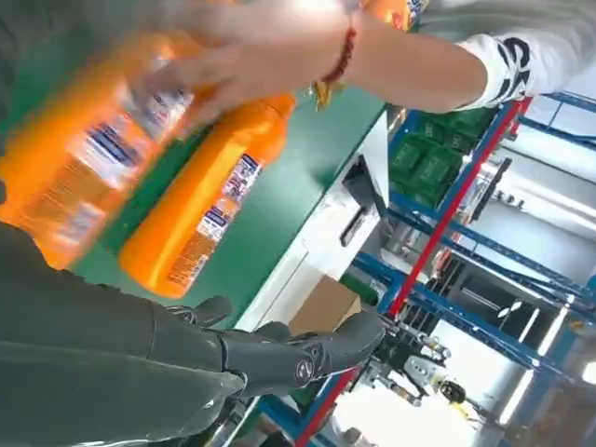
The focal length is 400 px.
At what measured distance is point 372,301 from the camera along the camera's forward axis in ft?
8.24

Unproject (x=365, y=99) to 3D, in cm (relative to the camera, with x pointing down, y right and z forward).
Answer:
(-24.0, 13.0, 78.3)

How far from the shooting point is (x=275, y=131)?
0.45 meters

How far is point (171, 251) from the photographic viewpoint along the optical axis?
0.40 m

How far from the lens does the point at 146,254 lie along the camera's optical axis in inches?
15.63

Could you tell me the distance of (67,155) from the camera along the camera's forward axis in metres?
0.24

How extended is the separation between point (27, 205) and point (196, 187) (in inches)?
7.47

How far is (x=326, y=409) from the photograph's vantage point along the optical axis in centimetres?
221.5

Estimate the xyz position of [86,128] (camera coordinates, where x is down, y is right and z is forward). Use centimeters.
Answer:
(-6.0, -13.2, 24.4)

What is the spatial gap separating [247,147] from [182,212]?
97mm

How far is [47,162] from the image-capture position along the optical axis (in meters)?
0.23

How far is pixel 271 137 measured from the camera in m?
0.44

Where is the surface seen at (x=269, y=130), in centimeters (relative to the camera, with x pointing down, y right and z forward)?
(-10.1, -3.1, 43.9)

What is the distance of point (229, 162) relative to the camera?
1.375 ft
